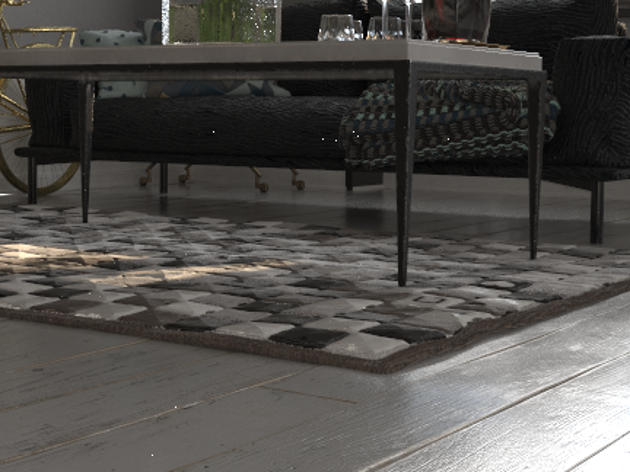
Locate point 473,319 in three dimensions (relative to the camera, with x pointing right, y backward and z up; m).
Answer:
(0.26, -2.17, -0.14)

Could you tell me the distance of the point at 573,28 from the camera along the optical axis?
4.28 m

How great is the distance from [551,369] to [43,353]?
2.42 ft

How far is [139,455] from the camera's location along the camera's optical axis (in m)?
1.36

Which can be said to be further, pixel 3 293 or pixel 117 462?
pixel 3 293

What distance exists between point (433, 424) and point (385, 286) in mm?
1055

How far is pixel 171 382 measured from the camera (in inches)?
68.0

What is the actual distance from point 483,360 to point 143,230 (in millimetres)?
1872

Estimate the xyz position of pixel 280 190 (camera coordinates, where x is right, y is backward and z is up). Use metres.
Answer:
(-0.16, -5.89, 0.21)

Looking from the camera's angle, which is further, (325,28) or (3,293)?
(325,28)

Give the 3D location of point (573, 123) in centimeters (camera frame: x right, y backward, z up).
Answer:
(73, -371, 32)

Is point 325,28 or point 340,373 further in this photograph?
point 325,28

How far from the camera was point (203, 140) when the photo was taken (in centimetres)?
429

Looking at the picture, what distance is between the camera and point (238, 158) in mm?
4258

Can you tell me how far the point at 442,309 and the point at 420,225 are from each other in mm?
1981

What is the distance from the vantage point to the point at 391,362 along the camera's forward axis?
1.86 m

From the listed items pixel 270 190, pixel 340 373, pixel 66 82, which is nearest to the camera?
pixel 340 373

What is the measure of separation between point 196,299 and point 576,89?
69.8 inches

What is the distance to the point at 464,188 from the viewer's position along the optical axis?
19.6 feet

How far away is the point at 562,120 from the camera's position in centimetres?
376

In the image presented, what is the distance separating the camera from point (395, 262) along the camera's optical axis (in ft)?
9.94

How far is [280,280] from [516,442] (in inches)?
46.7

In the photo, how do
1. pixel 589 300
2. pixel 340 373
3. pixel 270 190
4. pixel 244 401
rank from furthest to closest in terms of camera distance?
pixel 270 190, pixel 589 300, pixel 340 373, pixel 244 401
